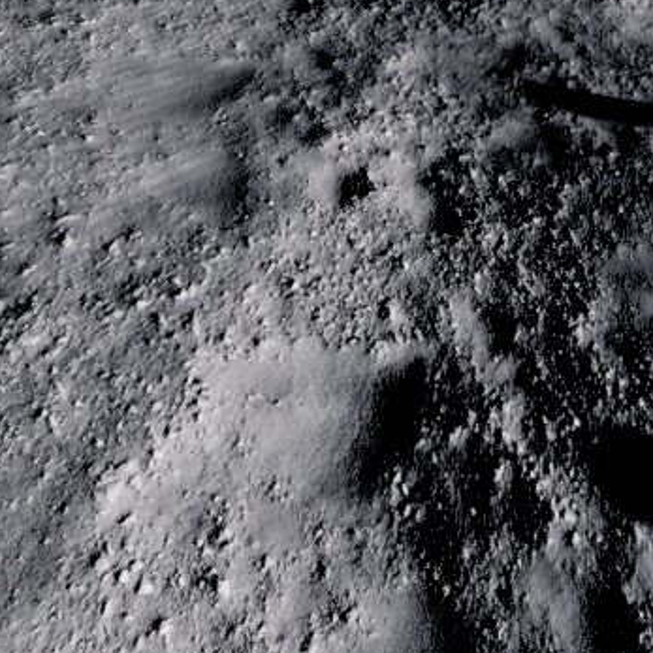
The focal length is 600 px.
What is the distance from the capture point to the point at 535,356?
532cm

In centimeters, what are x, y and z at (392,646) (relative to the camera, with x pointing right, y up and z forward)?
(41, -184, 389)

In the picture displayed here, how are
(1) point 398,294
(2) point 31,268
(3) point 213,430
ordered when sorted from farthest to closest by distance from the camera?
(1) point 398,294, (2) point 31,268, (3) point 213,430

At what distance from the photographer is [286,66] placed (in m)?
6.92

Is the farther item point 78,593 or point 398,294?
point 398,294

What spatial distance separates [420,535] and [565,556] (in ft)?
3.54

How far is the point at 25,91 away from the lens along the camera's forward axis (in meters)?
5.99

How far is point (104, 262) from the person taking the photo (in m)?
4.93

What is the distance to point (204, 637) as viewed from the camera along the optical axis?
3707 mm

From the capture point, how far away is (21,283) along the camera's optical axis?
4.73 meters

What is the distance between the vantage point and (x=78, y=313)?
15.2 ft

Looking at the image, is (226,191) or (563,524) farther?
(226,191)

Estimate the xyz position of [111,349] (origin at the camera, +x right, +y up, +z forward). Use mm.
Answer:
(-1494, -119, 4512)

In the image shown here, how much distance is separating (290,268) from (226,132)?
187 centimetres

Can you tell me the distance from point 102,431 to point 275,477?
114cm

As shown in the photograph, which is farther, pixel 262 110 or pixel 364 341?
pixel 262 110

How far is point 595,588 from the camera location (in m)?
4.31

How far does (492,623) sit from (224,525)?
5.84 feet

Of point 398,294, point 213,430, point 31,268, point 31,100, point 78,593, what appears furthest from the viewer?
point 31,100

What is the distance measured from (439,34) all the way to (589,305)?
4.60 meters

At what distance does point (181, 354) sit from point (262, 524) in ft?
4.28

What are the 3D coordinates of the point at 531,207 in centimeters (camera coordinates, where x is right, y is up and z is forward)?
(230, 133, 643)

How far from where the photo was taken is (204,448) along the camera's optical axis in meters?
4.23
